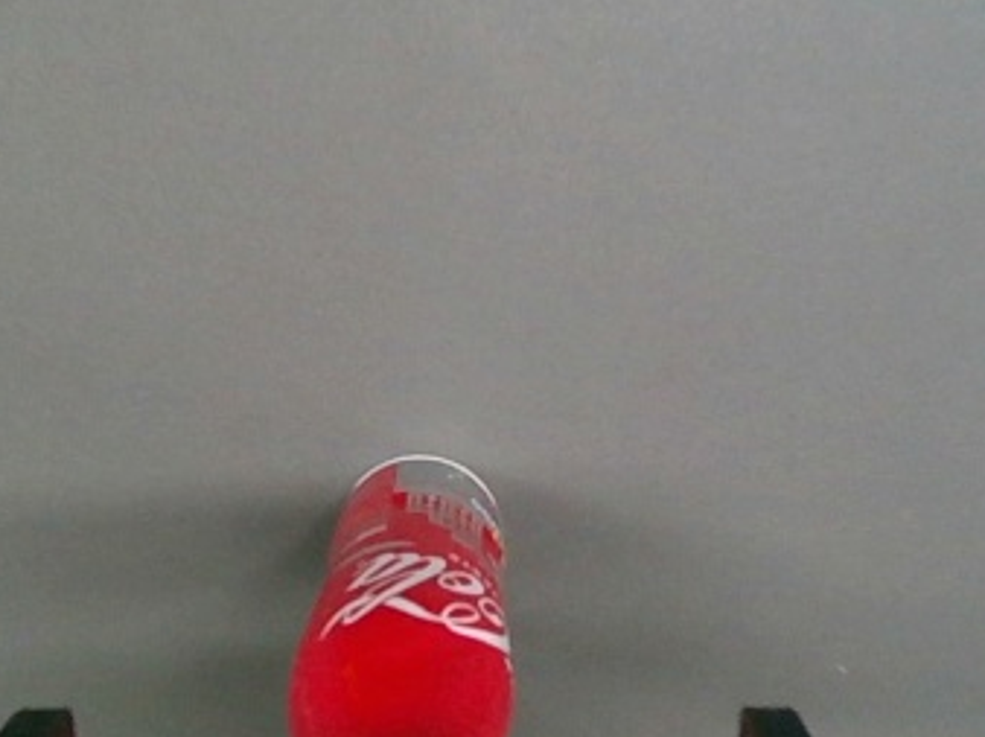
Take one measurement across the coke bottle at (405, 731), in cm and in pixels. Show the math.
True span: about 4.3 cm
Opposite edges: (292, 731), (505, 731)
Apparent span = 505 - 292 = 213 px
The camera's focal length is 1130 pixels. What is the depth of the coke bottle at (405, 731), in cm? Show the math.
Depth = focal length * true span / apparent span = 1130 * 4.3 / 213 = 22.8 cm
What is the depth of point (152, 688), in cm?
36.4
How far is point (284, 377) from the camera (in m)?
0.345
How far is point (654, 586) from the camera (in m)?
0.359
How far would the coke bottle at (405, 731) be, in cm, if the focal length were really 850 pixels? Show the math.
Depth = focal length * true span / apparent span = 850 * 4.3 / 213 = 17.2 cm
